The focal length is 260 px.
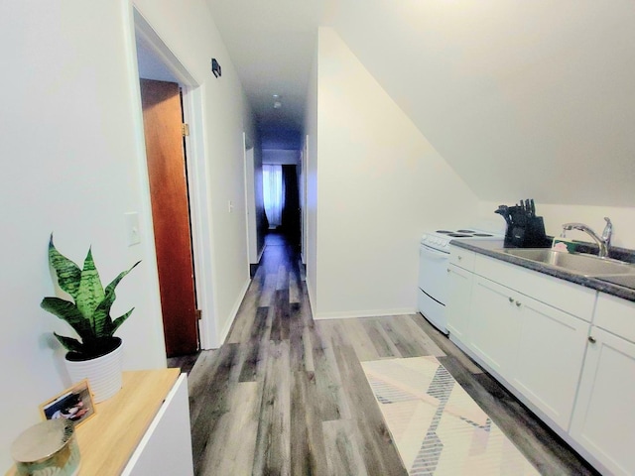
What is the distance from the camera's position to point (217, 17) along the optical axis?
2.15 m

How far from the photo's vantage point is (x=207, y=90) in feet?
6.70

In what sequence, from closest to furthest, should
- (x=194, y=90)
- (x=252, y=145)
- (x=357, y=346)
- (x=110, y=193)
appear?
(x=110, y=193)
(x=194, y=90)
(x=357, y=346)
(x=252, y=145)

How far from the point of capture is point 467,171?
2.56 meters

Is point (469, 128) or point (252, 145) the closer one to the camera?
point (469, 128)

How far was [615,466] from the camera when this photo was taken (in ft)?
3.73

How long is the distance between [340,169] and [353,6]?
1.20 m

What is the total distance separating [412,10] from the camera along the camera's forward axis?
1.69 m

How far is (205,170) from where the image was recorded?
199 centimetres

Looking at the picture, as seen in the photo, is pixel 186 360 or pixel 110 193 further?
pixel 186 360

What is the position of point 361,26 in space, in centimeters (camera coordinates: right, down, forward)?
(35, -166, 205)

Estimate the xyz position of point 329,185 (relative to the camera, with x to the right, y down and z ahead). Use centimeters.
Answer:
(12, -51, 255)

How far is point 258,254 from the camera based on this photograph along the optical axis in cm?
525

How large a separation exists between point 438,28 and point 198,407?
2805 mm

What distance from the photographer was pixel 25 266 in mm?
640

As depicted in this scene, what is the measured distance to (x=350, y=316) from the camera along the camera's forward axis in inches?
110

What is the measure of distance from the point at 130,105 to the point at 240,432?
5.53ft

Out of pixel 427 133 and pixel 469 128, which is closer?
pixel 469 128

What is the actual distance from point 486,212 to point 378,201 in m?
1.17

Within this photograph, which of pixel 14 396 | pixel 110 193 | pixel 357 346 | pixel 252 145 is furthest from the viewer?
pixel 252 145

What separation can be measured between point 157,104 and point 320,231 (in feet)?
5.43

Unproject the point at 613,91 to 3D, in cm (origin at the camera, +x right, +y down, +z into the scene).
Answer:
(138, -68, 123)

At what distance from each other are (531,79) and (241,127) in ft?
9.66
